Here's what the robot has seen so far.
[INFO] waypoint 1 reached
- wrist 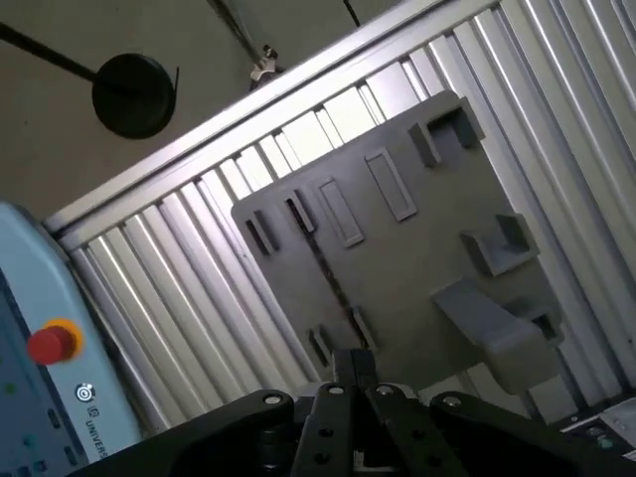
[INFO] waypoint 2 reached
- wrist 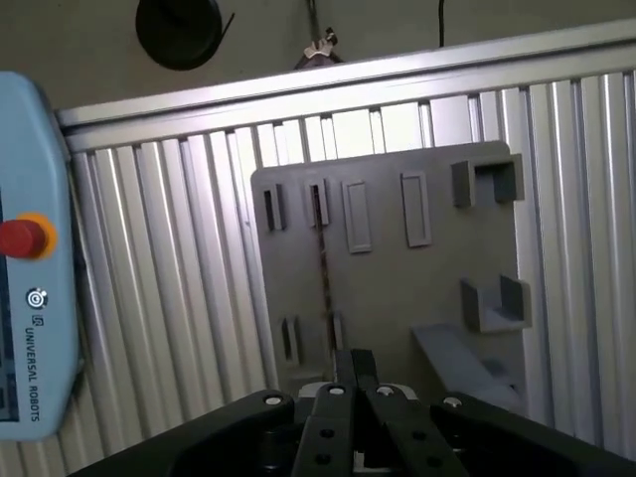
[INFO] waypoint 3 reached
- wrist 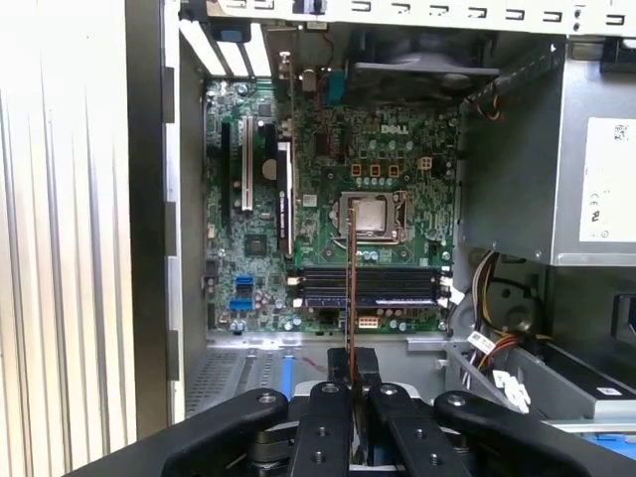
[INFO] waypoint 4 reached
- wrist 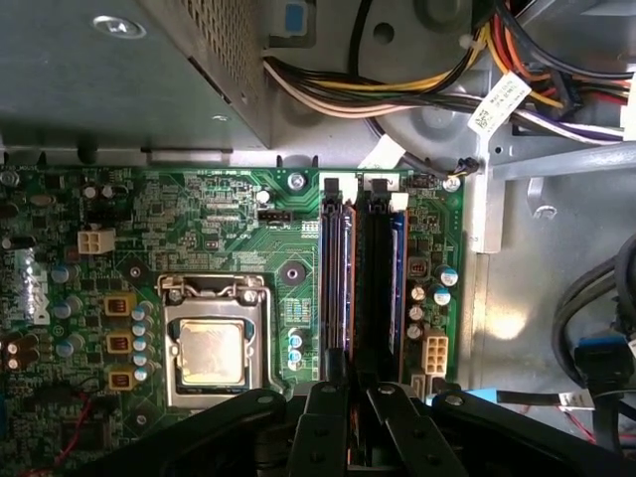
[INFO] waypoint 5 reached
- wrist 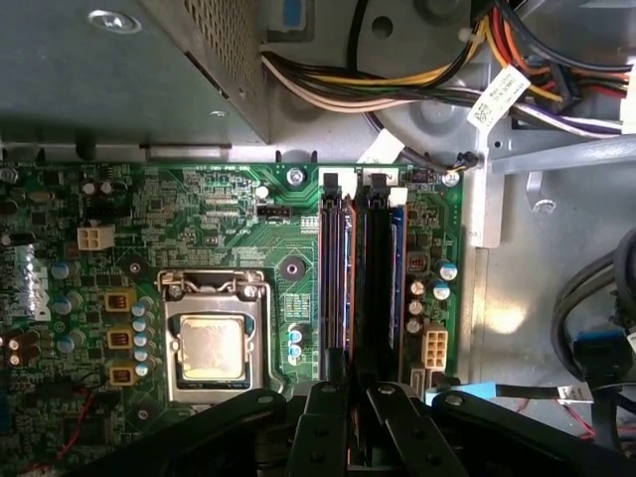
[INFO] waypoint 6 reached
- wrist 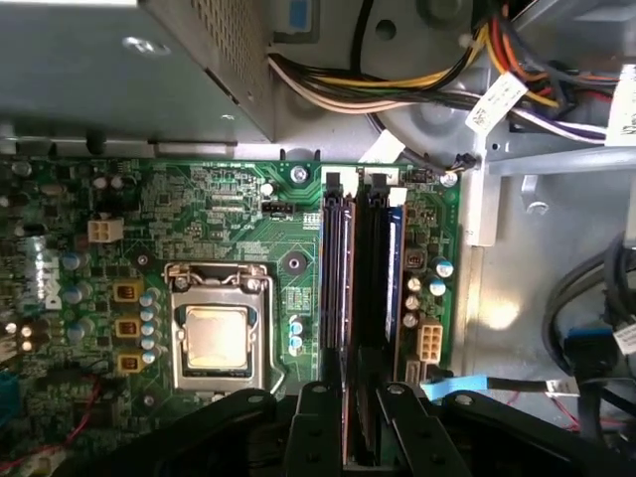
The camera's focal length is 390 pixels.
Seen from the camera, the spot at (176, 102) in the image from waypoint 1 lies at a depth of 111.5 centimetres.
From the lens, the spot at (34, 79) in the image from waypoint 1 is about 114.4 centimetres away.
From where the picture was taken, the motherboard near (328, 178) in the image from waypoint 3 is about 38.3 centimetres away.
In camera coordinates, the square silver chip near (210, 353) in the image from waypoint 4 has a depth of 18.6 centimetres.
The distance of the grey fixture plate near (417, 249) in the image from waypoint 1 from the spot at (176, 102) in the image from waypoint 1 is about 101.5 centimetres.
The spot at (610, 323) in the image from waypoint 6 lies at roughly 20.3 centimetres from the camera.
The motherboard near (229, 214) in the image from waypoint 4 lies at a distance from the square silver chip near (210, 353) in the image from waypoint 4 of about 6.7 centimetres.
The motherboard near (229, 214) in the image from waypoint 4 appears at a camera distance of 18.3 centimetres.
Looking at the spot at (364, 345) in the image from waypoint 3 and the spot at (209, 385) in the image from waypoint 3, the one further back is the spot at (364, 345) in the image from waypoint 3.
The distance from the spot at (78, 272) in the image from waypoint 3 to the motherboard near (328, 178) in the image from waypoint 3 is 27.0 centimetres.
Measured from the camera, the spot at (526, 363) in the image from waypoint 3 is 34.4 centimetres away.
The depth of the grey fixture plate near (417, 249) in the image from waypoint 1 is 32.3 centimetres.
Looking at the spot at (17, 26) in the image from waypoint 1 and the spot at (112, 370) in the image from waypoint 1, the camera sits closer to the spot at (112, 370) in the image from waypoint 1.
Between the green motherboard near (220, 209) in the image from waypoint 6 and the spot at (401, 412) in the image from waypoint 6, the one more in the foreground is the spot at (401, 412) in the image from waypoint 6.
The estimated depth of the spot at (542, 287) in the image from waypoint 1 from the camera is 32.3 centimetres.
